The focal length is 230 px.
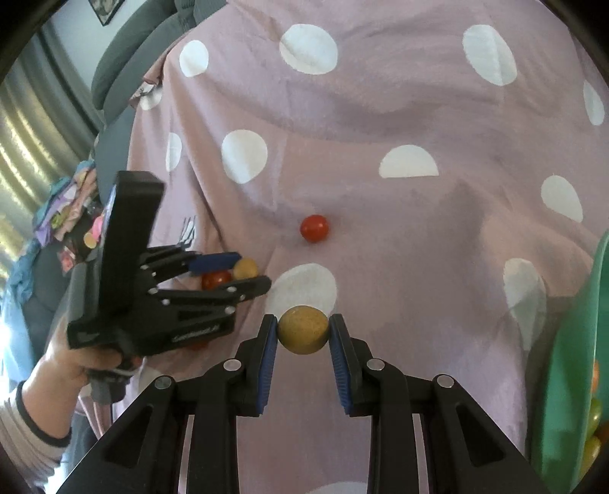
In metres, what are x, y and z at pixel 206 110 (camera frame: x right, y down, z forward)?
(-0.135, -0.206, 0.255)

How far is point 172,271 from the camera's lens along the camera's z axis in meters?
0.192

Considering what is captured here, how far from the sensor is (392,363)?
0.138 meters

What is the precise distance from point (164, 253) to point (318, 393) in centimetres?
18.0

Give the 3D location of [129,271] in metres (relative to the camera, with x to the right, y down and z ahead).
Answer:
(-0.095, 0.007, 0.102)

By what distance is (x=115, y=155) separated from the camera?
478 millimetres

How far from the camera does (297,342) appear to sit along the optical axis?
108 mm

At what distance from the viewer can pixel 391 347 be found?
0.478ft

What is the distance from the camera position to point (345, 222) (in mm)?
229

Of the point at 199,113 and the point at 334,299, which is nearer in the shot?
the point at 334,299

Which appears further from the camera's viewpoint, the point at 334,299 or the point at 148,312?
the point at 334,299

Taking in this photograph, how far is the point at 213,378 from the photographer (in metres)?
0.069

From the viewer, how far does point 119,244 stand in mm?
93

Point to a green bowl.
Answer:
(563, 361)

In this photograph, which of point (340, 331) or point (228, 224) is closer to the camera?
point (340, 331)

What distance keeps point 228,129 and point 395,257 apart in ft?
0.816

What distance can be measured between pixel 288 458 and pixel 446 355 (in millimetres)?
122

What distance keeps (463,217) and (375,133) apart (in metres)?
0.139
